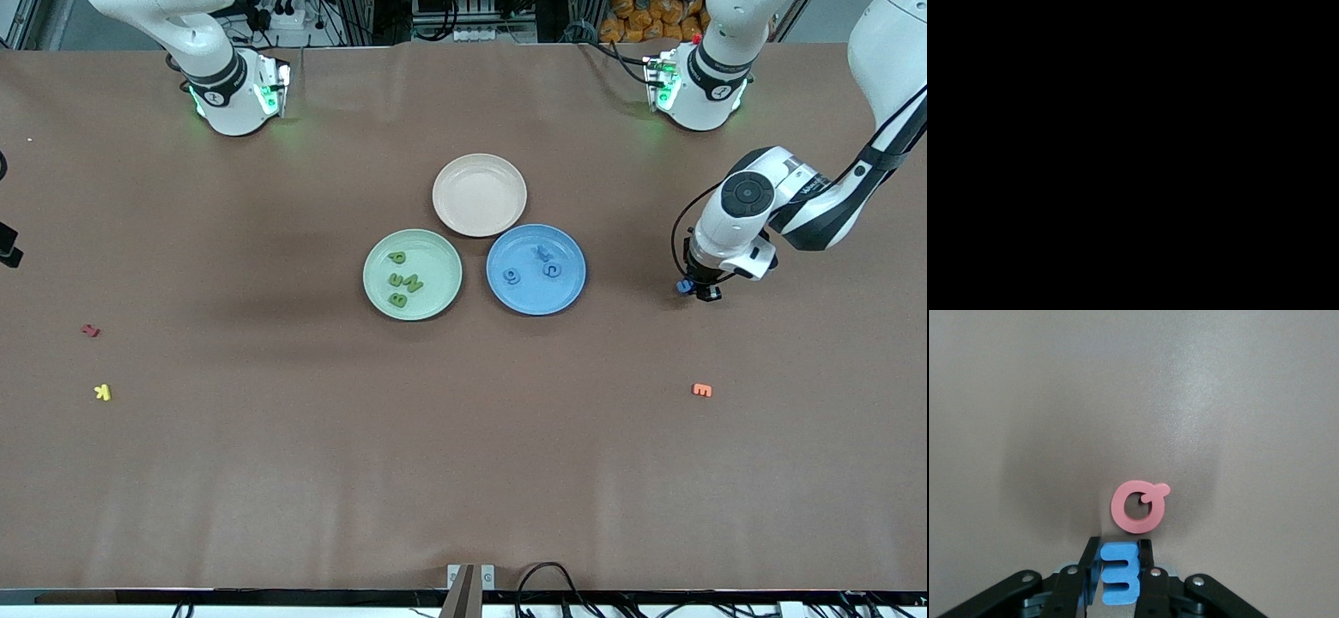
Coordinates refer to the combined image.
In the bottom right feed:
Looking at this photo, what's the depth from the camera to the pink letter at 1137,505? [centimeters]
about 15.9 centimeters
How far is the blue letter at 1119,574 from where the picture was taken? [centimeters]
about 15.1 centimeters
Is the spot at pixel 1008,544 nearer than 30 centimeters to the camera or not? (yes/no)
yes
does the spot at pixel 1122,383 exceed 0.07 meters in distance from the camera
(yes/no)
yes
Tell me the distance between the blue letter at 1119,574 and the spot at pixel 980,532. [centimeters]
about 9.3 centimeters
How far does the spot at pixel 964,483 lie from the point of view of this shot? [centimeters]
about 15.8 centimeters
